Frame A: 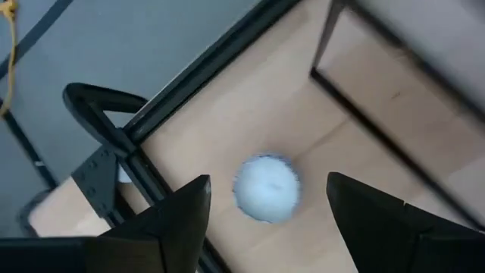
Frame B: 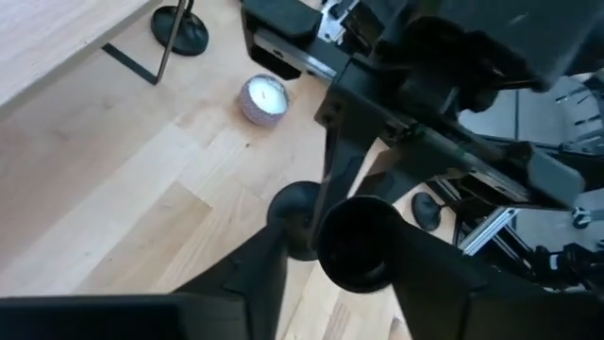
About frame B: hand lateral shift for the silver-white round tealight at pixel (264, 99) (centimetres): left by 6
